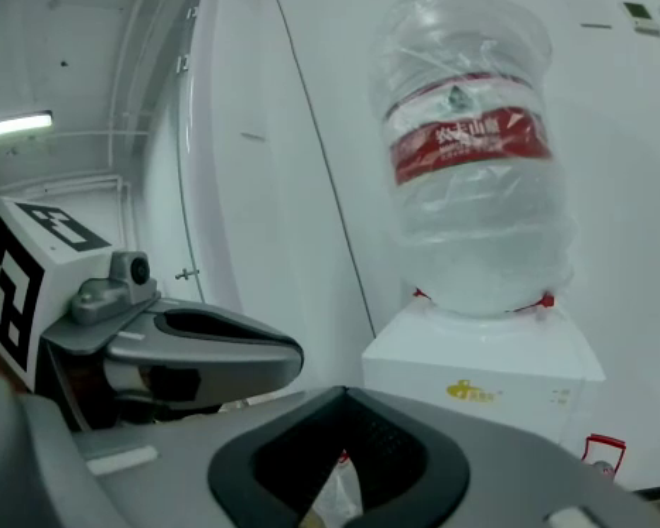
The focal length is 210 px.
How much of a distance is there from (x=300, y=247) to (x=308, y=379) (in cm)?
50.7

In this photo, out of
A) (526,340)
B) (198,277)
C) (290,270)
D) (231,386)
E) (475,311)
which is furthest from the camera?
(290,270)

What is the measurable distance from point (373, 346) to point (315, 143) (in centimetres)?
58.5

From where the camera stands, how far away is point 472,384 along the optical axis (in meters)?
0.180

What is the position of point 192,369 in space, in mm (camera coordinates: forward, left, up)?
(78, 60, -44)

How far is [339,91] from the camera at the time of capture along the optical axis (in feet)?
1.711

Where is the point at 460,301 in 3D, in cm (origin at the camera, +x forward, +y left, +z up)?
(25.5, -17.5, -4.8)

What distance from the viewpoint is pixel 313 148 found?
0.615 meters

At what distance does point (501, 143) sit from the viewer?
161 mm

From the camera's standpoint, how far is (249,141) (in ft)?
2.201

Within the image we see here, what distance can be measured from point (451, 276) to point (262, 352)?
23.6 centimetres

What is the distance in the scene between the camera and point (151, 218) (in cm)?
195.2

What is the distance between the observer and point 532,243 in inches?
6.81

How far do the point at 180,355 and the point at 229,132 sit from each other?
767 millimetres

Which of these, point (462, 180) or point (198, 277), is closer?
point (462, 180)

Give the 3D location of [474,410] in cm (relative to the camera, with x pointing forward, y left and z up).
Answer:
(17.9, -16.4, -16.5)

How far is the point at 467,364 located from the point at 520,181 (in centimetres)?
20.1

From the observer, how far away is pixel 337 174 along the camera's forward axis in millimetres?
576

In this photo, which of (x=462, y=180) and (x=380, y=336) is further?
(x=380, y=336)

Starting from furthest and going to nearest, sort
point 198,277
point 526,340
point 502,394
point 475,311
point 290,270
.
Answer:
1. point 290,270
2. point 198,277
3. point 475,311
4. point 526,340
5. point 502,394

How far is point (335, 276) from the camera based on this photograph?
0.641 metres

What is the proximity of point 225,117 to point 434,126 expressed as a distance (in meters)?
0.700

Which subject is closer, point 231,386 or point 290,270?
point 231,386
